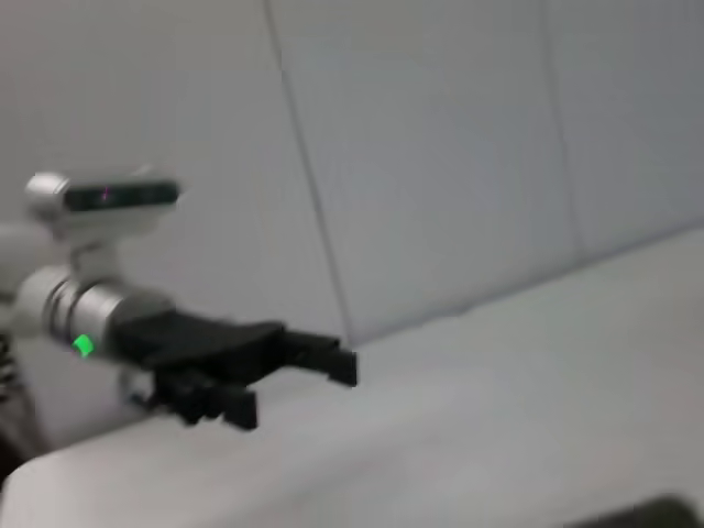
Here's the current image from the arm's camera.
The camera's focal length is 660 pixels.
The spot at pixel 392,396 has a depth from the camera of 72.4 centimeters.
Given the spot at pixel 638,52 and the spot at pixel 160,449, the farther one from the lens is the spot at pixel 638,52.
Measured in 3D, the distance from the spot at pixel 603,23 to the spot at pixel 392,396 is 63.9 centimeters.
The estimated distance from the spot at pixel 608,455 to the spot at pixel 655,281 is 45.2 centimeters.
